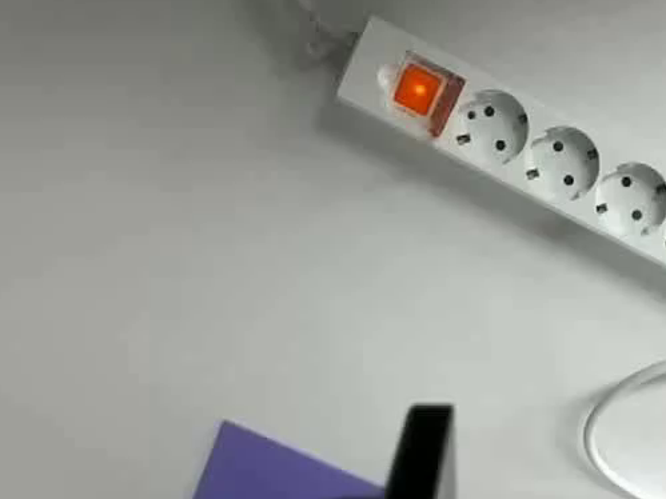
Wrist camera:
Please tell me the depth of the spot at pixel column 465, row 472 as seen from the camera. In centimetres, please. Around 58.3 cm
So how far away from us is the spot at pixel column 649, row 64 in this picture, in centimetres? Around 53.0 cm
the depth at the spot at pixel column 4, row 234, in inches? Around 25.2 in
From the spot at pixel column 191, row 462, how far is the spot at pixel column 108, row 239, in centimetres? Around 14.3 cm
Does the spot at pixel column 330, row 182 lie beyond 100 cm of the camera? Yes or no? No
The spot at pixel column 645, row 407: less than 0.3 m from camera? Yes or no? No
